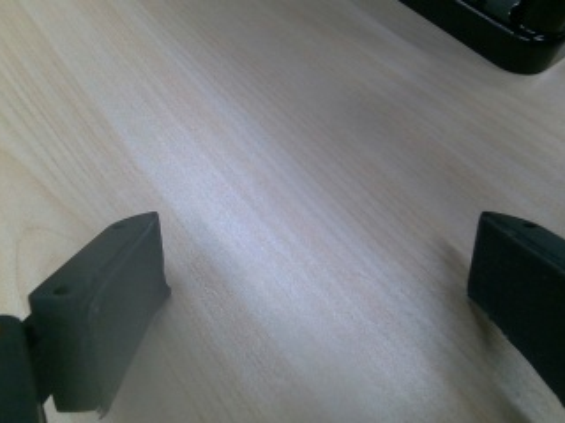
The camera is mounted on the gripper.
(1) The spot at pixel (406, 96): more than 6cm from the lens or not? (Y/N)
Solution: Y
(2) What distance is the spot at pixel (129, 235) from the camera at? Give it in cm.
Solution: 7.6cm
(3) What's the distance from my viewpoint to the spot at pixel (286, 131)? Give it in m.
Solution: 0.127m
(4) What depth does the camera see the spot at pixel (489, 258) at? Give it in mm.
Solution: 81mm
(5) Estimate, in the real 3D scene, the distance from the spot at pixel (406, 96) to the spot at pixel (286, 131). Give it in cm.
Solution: 4.5cm
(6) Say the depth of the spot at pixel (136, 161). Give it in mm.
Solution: 122mm
